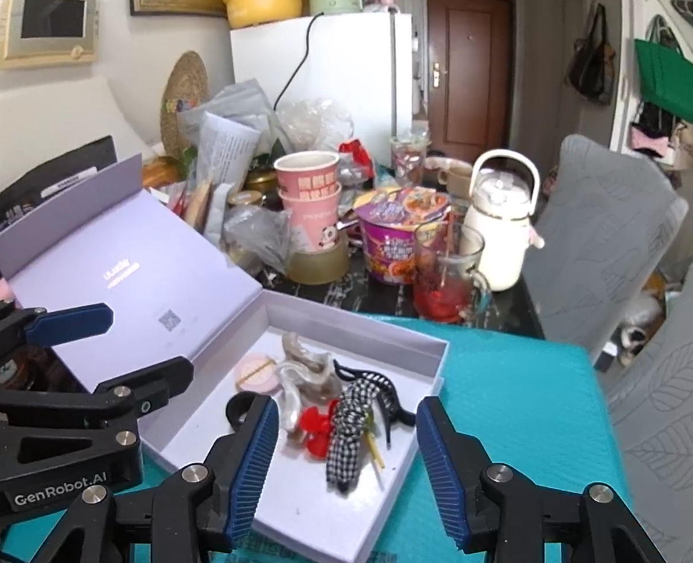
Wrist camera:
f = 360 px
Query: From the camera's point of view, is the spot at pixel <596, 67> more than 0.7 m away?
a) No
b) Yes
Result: b
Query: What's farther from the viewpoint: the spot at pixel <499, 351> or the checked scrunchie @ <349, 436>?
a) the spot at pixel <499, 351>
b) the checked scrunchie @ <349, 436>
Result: a
